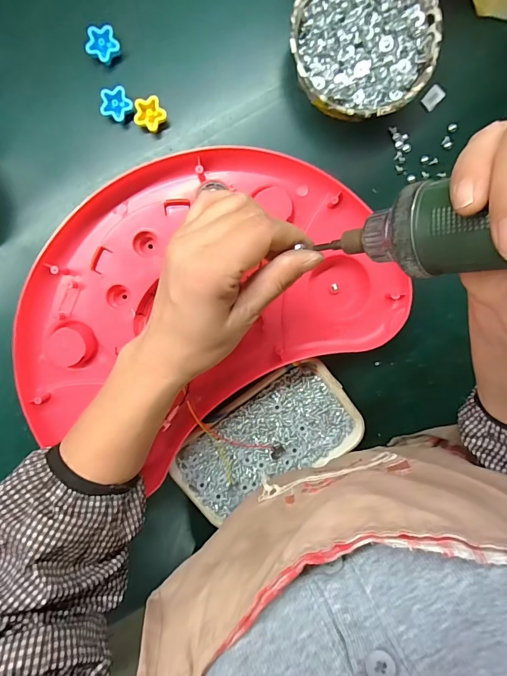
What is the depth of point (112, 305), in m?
0.315
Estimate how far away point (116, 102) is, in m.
0.328
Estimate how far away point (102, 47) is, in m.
0.321
